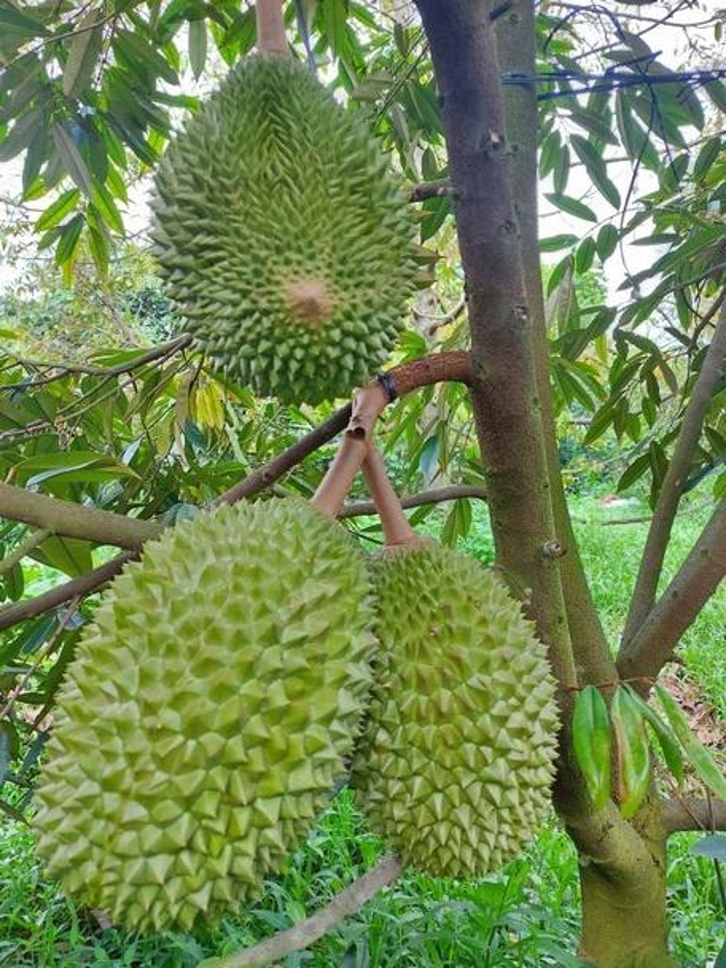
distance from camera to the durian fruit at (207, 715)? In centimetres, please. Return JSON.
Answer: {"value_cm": 82.6}
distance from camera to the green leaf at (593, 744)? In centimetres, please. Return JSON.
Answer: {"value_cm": 91.3}
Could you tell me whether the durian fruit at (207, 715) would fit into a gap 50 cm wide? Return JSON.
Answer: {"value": true}
